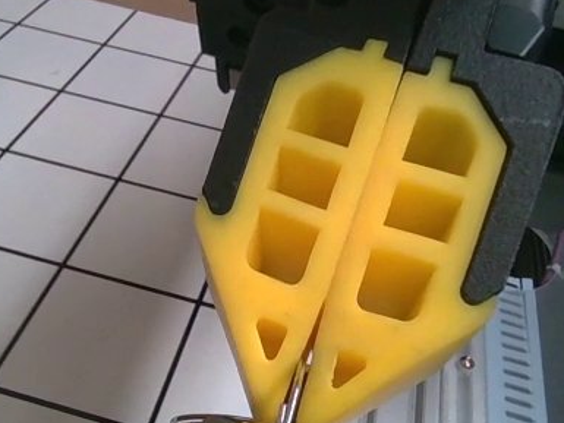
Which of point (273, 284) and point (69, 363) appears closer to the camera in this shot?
point (273, 284)

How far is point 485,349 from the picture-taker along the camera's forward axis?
404 millimetres

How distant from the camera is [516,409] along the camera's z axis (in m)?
0.372

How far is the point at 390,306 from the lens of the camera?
0.103 m

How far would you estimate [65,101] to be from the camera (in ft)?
1.769

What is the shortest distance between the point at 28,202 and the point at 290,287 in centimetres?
39.6

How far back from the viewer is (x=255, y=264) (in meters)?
0.102

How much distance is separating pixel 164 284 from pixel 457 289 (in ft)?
1.084

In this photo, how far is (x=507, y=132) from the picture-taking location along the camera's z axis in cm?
9.5

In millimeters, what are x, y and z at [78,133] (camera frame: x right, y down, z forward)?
(-180, -68, 508)

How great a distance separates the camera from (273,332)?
0.307 ft

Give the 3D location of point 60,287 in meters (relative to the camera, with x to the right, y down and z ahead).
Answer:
(-0.150, 0.052, 0.384)

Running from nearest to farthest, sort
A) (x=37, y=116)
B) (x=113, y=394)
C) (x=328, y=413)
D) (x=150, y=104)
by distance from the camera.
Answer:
(x=328, y=413) → (x=113, y=394) → (x=37, y=116) → (x=150, y=104)

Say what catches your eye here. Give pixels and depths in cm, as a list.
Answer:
- thin silver strip [292, 398]: 8.9 cm

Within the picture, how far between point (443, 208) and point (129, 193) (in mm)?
395

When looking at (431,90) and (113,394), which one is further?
(113,394)

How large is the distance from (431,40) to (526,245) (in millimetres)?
438

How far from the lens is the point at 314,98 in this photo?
101 mm
